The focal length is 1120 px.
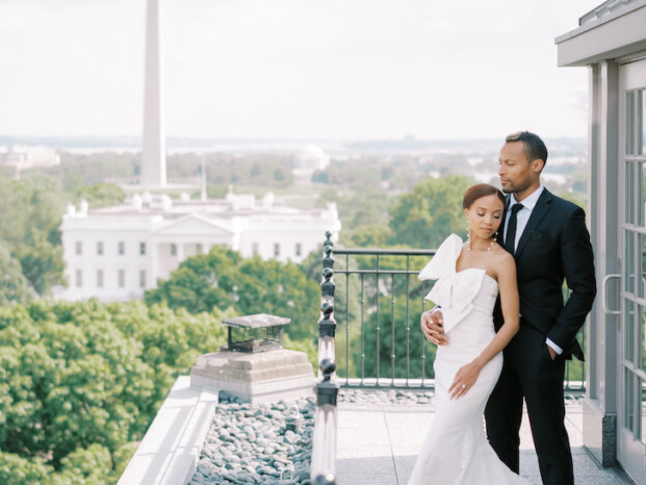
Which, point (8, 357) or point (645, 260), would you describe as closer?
point (645, 260)

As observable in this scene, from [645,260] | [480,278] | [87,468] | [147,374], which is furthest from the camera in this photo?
[147,374]

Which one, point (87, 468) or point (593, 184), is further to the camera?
point (87, 468)

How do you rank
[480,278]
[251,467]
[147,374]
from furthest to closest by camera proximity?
[147,374]
[251,467]
[480,278]

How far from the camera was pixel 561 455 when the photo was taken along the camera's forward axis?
4718 millimetres

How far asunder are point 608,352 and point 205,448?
3.59m

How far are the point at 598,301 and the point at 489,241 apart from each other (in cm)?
208

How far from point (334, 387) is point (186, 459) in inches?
173

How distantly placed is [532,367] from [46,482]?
2023 cm

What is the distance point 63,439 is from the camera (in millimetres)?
25740

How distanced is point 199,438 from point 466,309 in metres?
4.59

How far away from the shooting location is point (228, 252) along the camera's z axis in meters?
60.5

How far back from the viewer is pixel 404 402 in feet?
29.3

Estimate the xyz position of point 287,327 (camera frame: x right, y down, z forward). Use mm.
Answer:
(-1978, 4737, 62520)

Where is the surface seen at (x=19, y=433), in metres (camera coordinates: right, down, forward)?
(-7.15, 4.50, 25.97)

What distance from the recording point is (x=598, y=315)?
21.9 ft

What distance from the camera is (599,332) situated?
262 inches

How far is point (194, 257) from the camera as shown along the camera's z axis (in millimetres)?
59509

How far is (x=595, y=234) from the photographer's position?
21.7 ft

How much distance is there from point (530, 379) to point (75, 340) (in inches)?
903

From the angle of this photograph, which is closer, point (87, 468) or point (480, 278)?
point (480, 278)

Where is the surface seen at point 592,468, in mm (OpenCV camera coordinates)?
(1534, 1291, 6466)

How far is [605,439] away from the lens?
6.43 meters
